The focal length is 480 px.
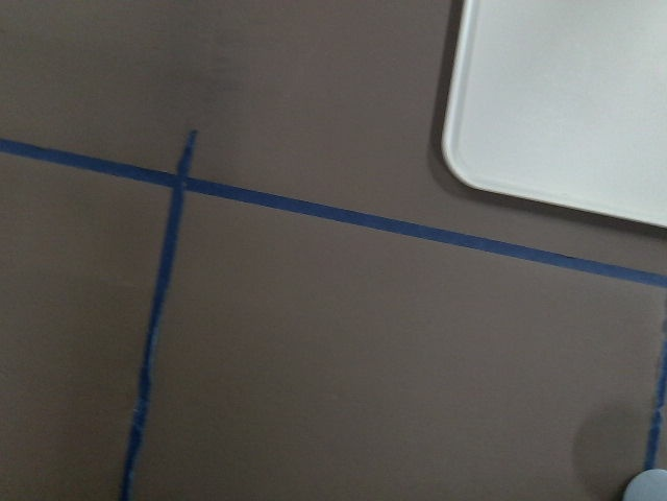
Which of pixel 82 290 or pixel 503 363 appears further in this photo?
pixel 503 363

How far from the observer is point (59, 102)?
35.3 cm

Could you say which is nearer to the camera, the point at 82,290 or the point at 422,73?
the point at 82,290

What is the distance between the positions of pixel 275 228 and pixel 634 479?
349mm

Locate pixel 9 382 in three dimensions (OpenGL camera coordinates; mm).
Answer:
(-234, -93, -348)

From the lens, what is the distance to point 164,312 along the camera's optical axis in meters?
0.36

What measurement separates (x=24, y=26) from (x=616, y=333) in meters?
0.51

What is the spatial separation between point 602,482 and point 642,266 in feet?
0.58

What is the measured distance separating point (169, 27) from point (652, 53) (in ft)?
1.27

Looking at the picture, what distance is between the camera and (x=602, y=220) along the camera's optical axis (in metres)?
0.39

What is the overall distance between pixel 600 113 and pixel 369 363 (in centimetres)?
27.3

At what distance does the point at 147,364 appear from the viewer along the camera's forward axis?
1.167 feet

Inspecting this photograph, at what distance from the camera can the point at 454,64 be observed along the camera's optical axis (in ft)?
1.25

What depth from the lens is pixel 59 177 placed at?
35.2cm

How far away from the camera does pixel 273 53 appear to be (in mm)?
367

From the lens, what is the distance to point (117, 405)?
354mm

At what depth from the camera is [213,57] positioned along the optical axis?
363mm

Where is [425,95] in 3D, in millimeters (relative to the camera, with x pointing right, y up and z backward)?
(71, 123, -377)

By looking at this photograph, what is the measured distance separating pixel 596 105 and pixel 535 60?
6.2 centimetres

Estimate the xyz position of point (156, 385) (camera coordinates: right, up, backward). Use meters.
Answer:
(-0.130, -0.097, -0.356)

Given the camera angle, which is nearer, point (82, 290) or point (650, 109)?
point (82, 290)
